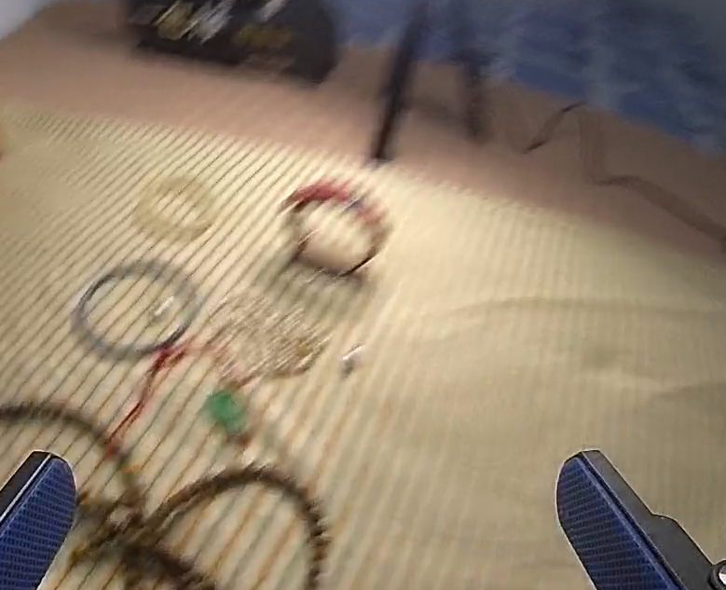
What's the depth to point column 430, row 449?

27.8 centimeters

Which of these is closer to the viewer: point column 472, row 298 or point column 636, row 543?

point column 636, row 543

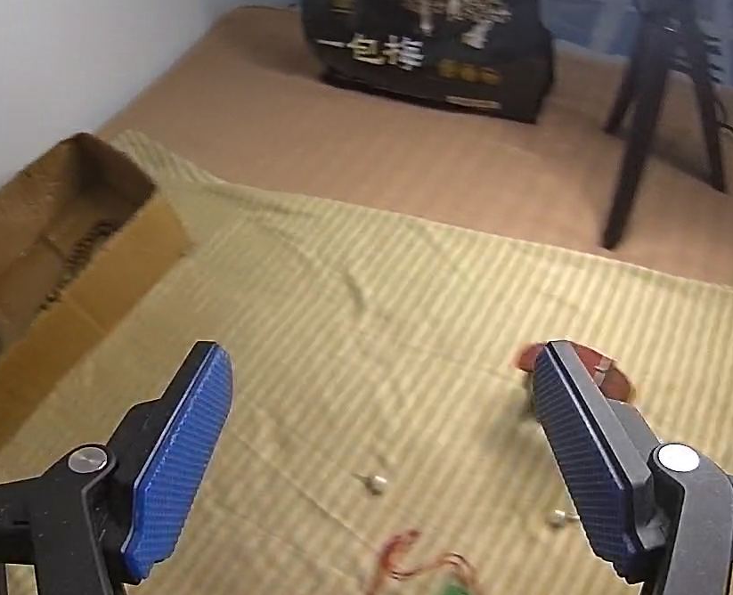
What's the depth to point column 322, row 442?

30.6 centimeters

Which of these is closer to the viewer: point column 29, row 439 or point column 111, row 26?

point column 29, row 439

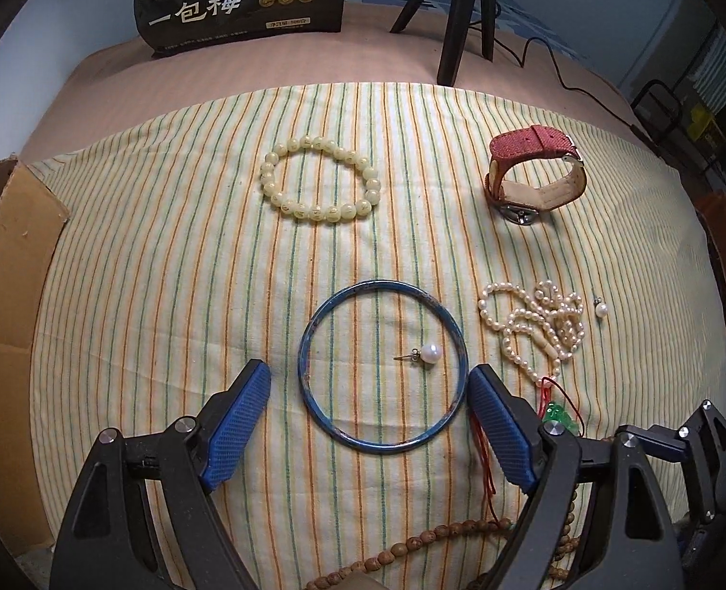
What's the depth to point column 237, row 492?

9.3 centimeters

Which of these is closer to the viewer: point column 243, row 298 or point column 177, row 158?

point column 243, row 298

